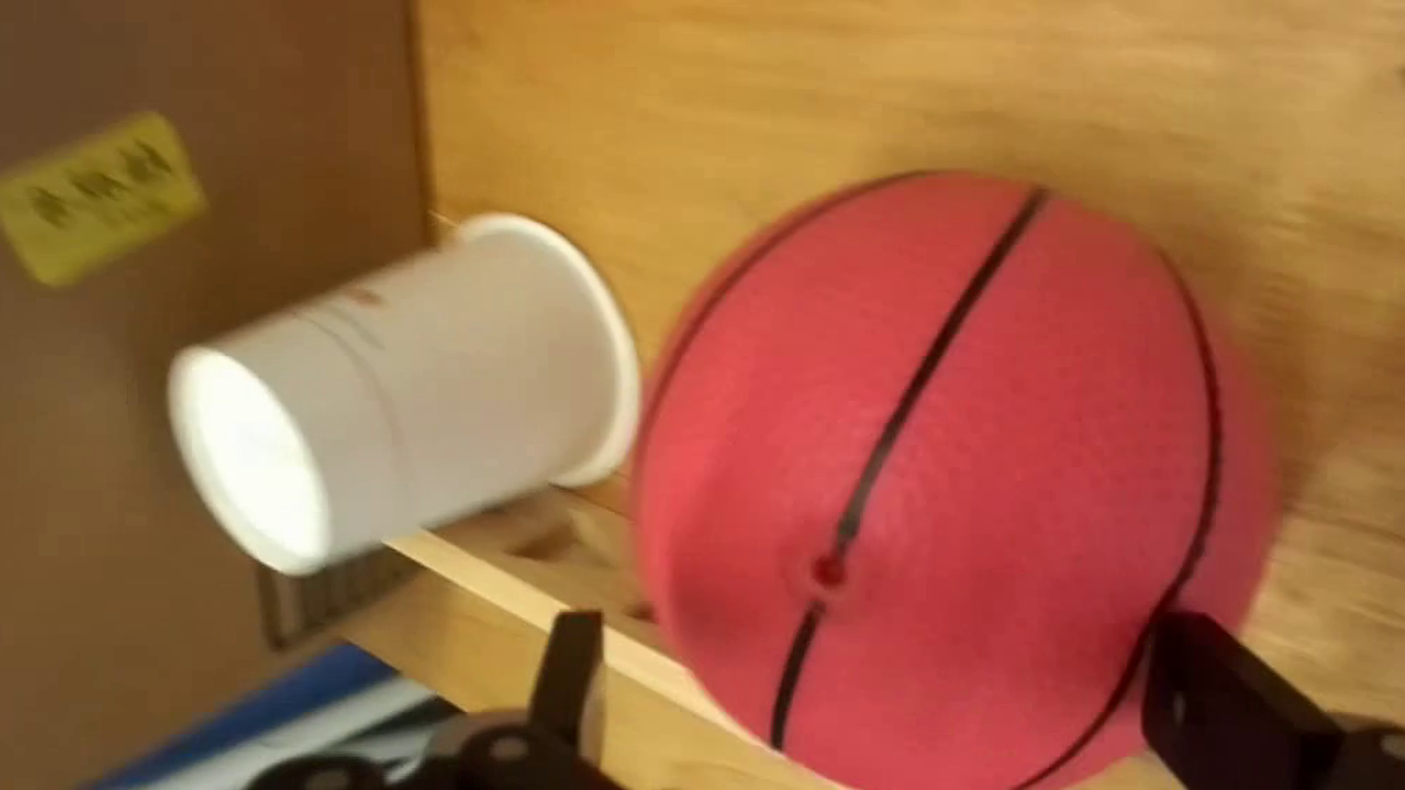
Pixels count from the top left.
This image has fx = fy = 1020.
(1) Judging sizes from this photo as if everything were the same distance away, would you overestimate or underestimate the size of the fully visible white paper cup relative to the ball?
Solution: underestimate
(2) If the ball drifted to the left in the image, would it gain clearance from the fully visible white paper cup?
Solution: no
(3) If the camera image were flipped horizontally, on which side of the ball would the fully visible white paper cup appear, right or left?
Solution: right
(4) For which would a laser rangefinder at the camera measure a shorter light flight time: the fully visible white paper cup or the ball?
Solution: the ball
